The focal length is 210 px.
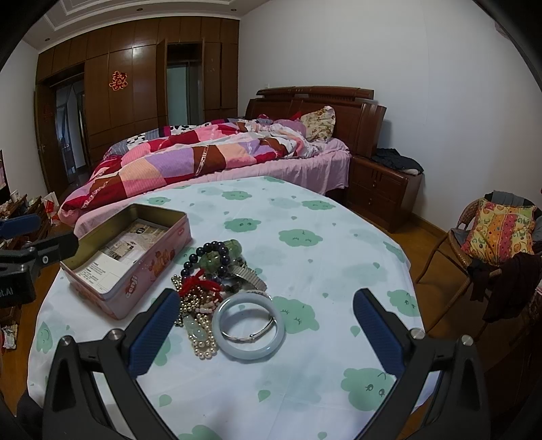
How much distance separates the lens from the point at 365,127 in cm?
140.3

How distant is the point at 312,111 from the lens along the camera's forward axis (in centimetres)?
175.9

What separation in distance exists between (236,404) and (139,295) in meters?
0.177

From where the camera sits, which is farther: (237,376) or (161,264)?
(161,264)

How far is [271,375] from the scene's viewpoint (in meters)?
0.155

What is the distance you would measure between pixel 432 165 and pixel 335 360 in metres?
1.784

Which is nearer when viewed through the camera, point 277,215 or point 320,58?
point 277,215

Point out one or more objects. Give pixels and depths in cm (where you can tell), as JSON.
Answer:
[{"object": "thin metal ring", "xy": [249, 327]}, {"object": "bed", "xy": [190, 162], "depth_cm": 97.0}, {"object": "round counter", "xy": [305, 210], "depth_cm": 40.7}, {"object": "red cord knot", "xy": [195, 281]}]

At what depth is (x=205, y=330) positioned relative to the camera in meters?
0.190

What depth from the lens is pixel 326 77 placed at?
1.684 meters

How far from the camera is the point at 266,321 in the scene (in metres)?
0.213

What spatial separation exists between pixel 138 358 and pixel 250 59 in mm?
3746

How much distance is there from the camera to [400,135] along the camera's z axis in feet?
4.441

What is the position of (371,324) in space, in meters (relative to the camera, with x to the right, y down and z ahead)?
(0.049, 0.043, 0.079)

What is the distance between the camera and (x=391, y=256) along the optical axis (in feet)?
0.928

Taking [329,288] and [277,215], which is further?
[277,215]

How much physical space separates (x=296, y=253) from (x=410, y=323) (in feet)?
0.630

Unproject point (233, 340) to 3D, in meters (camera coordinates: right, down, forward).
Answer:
(-0.032, 0.112, 0.191)
